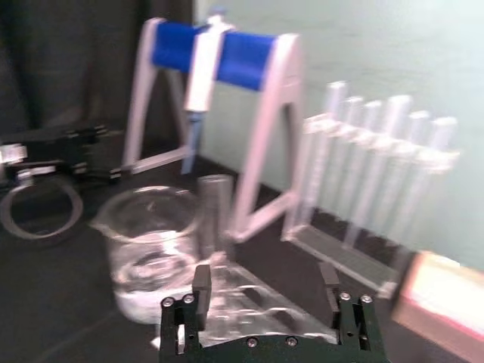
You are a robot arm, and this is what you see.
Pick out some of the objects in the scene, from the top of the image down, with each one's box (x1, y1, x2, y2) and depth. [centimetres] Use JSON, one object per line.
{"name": "white test tube rack", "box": [282, 82, 459, 291], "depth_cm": 76.8}
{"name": "plastic test tube", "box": [292, 82, 346, 228], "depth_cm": 39.8}
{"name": "glass beaker", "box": [92, 187, 198, 324], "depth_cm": 34.9}
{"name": "cardboard box", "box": [393, 252, 484, 363], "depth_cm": 31.0}

